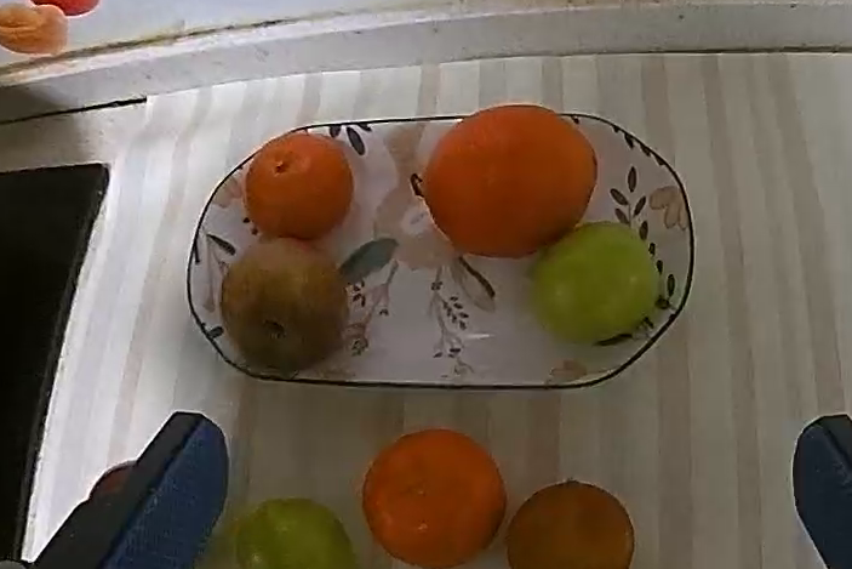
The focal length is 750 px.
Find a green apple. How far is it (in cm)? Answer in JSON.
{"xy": [596, 285], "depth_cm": 33.7}
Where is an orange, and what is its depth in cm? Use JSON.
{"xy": [509, 181], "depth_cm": 34.9}
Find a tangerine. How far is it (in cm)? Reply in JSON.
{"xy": [301, 186], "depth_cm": 38.7}
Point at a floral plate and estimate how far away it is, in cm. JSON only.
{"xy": [435, 318], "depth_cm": 39.0}
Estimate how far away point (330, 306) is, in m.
0.355
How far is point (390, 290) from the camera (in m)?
0.400
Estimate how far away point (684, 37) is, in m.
0.456
